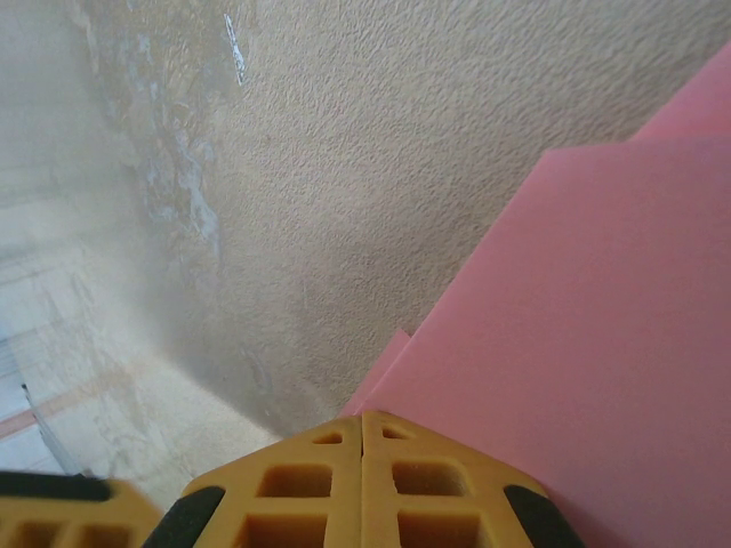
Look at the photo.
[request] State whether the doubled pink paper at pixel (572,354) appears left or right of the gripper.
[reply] Right, I think.
